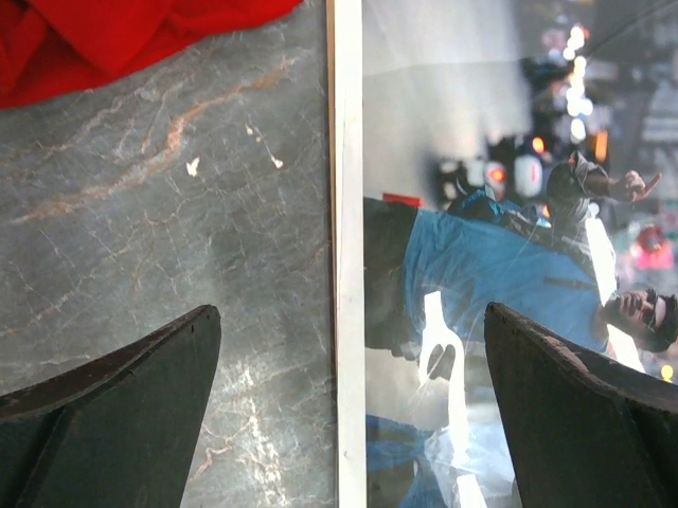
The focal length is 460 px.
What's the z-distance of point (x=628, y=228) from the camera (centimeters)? Looks like 28.7 centimeters.
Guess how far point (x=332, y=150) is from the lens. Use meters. The camera is 0.268 meters from point (x=332, y=150).
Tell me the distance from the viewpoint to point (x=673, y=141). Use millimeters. About 292 millimeters.
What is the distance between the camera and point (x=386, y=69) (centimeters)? Roughly 27.1 centimeters from the viewpoint.
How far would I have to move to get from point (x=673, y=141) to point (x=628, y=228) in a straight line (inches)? That's roughly 2.7 inches.
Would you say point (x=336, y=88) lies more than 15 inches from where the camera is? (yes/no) no
